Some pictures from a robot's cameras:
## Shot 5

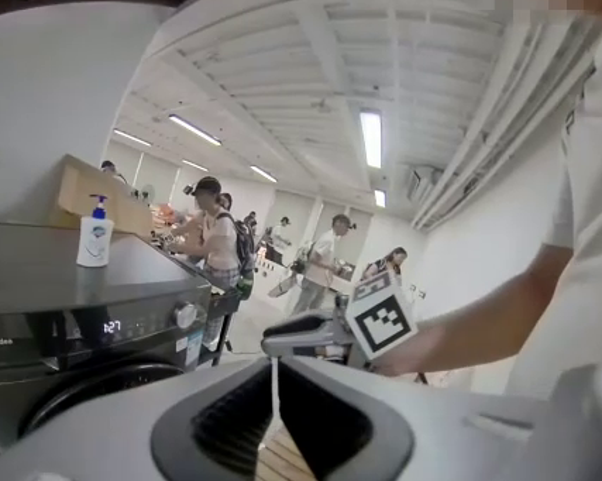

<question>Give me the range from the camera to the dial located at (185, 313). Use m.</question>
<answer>0.44</answer>
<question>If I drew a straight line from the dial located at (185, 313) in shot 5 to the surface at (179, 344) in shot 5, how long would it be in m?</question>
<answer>0.10</answer>
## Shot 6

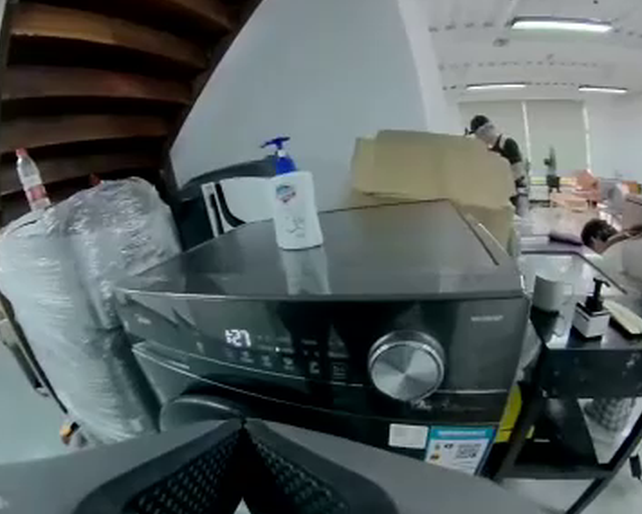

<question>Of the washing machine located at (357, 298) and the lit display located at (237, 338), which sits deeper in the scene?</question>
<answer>lit display</answer>
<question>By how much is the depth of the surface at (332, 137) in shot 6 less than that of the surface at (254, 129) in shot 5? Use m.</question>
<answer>1.78</answer>
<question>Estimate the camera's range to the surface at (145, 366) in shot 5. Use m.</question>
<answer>0.34</answer>
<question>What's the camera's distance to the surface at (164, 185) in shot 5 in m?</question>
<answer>4.74</answer>
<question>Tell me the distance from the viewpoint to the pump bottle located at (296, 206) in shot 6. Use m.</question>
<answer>0.41</answer>
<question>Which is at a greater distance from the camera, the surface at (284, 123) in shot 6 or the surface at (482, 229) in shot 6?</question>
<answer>surface at (284, 123) in shot 6</answer>
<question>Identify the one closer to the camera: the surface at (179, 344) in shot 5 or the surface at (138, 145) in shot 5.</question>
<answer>surface at (179, 344) in shot 5</answer>
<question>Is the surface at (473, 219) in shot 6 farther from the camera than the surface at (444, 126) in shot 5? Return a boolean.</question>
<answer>False</answer>
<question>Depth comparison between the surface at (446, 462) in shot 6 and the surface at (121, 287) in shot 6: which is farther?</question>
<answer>surface at (121, 287) in shot 6</answer>
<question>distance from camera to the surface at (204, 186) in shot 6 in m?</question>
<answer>1.25</answer>
